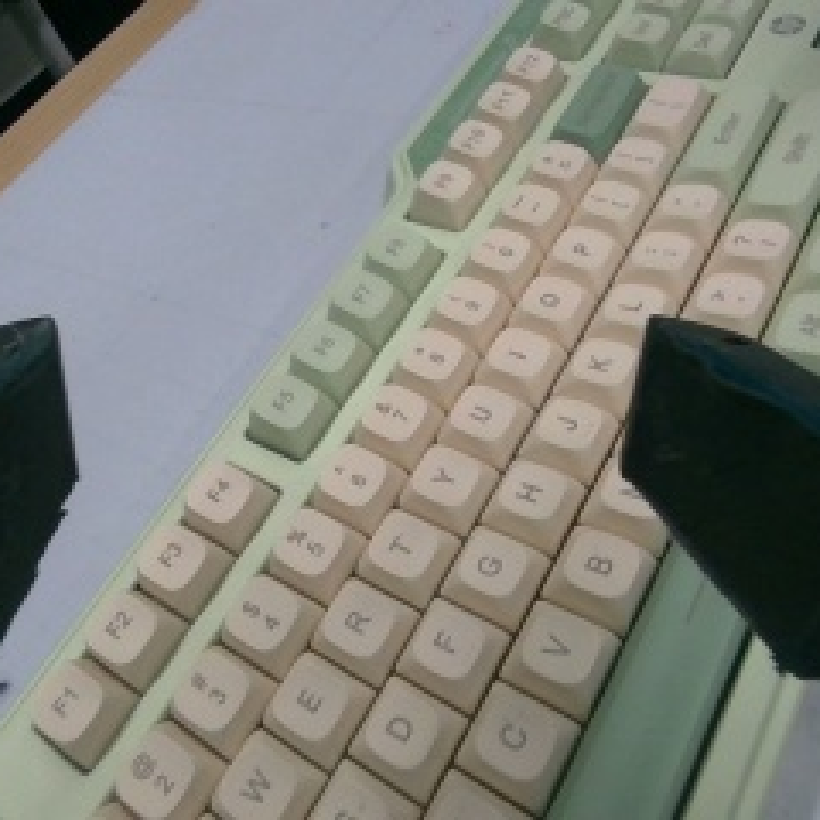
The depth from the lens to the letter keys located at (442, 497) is 17 cm.
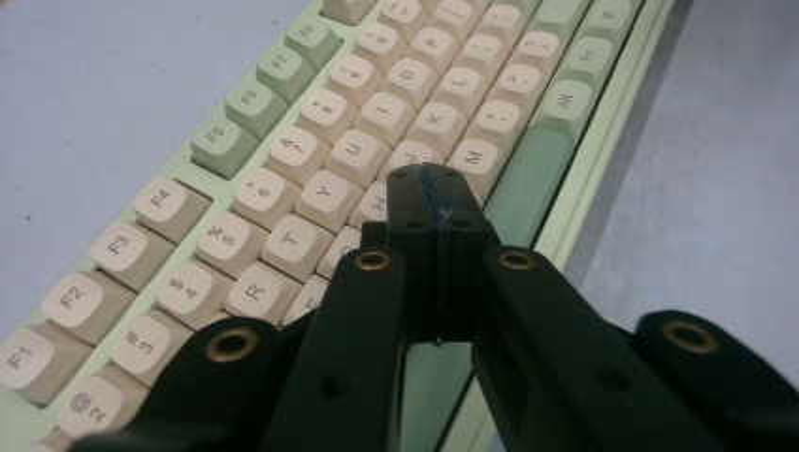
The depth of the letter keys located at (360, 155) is 14 cm.
